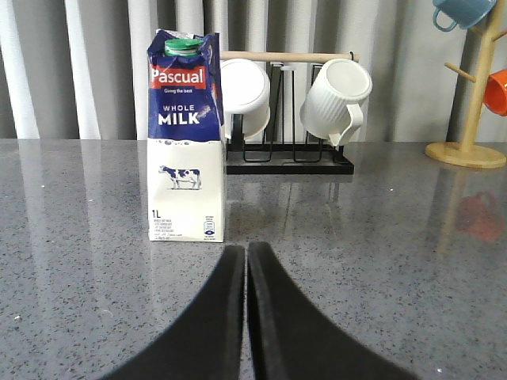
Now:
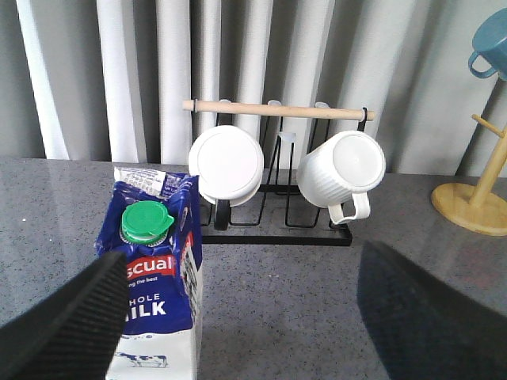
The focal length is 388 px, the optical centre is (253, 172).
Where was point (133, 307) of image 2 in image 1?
[174, 113]
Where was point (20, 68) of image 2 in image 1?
[63, 60]
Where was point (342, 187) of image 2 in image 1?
[337, 97]
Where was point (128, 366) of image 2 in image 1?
[168, 189]
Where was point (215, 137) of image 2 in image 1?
[228, 66]
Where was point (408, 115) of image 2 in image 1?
[394, 89]
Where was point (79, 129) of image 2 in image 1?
[110, 111]
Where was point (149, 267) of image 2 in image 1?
[185, 80]
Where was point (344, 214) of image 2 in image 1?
[342, 131]
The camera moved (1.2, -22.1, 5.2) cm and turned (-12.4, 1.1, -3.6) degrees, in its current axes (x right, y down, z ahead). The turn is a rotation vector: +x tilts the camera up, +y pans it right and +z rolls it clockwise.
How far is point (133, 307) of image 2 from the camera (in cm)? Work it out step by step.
Same point in image 1: (174, 113)
Lens distortion: small
Corrected for the turn = (174, 113) rotated by (12.4, -1.1, 3.6) degrees = (168, 17)
Disparity in y = 17 - 307 = -290 px
Pixels from centre = 17 - 172 = -155 px
Depth = (focal length × move down - pixels from centre × move ahead) / disparity = (388 × (-22.1) - (-155) × 5.2) / (-290) = (-8574.8 - (-806)) / (-290) = -7768.8 / (-290) = 26.8 cm
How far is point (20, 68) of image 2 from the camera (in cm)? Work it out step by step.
Same point in image 1: (63, 60)
Lens distortion: small
Corrected for the turn = (63, 60) rotated by (12.4, -1.1, 3.6) degrees = (46, -54)
Disparity in y = -54 - 68 = -122 px
Pixels from centre = -54 - 172 = -226 px
Depth = (focal length × move down - pixels from centre × move ahead) / disparity = (388 × (-22.1) - (-226) × 5.2) / (-122) = (-8574.8 - (-1175.2)) / (-122) = -7399.6 / (-122) = 60.7 cm
